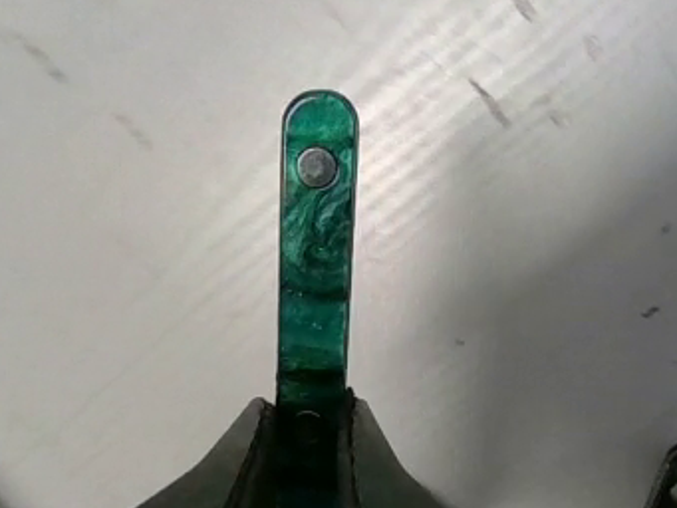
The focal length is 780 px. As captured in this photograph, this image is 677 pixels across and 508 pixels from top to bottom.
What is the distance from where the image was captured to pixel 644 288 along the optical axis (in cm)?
20.4

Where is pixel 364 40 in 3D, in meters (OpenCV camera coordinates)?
(0.007, -0.056, 0.214)

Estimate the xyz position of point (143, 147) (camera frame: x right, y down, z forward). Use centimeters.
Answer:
(-5.8, -3.1, 23.7)

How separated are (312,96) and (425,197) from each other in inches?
3.83

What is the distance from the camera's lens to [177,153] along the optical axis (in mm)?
234

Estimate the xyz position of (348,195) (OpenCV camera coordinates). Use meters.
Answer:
(0.002, -0.009, 0.125)

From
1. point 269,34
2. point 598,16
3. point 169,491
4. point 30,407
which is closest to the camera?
point 169,491

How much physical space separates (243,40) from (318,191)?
0.112m

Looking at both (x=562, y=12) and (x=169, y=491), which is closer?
(x=169, y=491)

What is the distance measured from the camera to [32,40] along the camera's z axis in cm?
24.1

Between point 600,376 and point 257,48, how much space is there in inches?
5.16

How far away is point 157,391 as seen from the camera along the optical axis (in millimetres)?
250

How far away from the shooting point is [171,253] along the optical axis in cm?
24.0

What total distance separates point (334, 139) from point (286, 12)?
107mm

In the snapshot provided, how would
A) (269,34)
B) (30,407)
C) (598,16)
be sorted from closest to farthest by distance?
(598,16) → (269,34) → (30,407)

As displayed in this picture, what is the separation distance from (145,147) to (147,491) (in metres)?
0.114

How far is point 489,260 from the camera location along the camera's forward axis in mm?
214

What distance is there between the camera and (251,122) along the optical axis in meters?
0.226

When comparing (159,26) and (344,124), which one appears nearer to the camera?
(344,124)

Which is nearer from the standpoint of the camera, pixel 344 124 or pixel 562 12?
pixel 344 124

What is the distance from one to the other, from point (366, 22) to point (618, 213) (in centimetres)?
8.3

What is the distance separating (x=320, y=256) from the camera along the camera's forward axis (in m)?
0.127

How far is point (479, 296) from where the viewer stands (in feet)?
0.709
